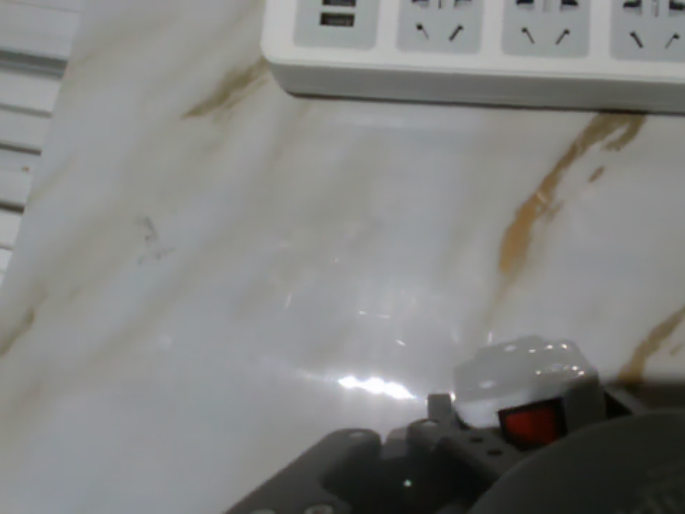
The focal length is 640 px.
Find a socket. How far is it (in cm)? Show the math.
Location: (535, 52)
Edge pixels: (503, 28), (588, 28)
Size in pixels = 588 - 503 = 85 px
Physical size ≈ 3.3 cm
Distance from the camera = focal length · physical size / size in pixels = 640 · 3.3 / 85 = 24.8 cm
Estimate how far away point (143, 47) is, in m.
0.30
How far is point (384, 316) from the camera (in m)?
0.27
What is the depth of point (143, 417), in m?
0.27
